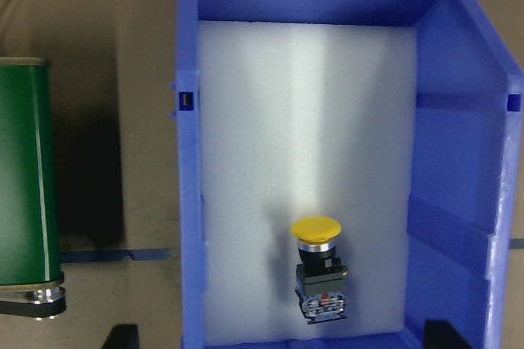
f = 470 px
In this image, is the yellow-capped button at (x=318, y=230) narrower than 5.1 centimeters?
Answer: yes
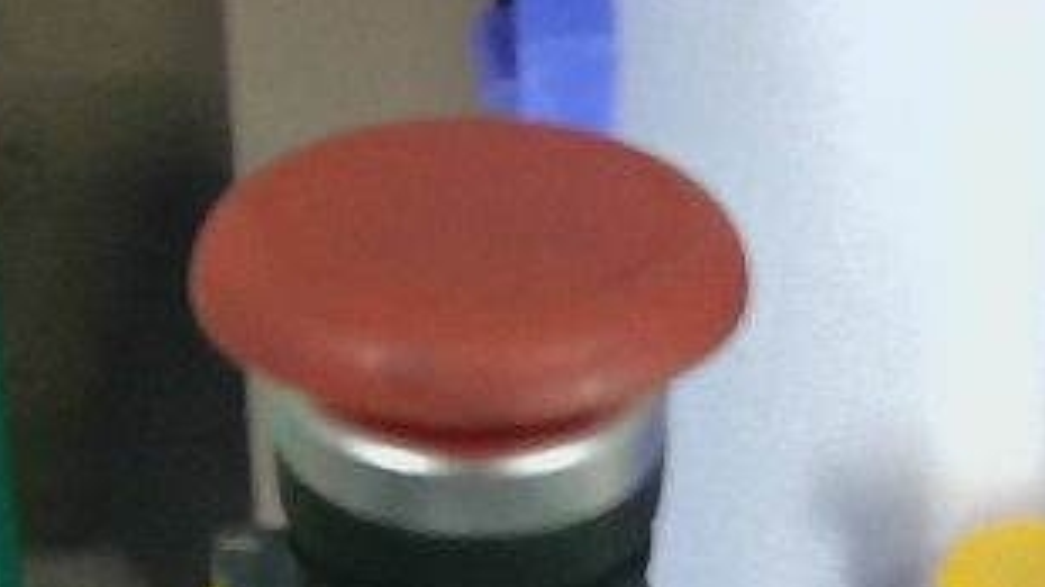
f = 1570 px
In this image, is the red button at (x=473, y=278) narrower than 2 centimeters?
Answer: no
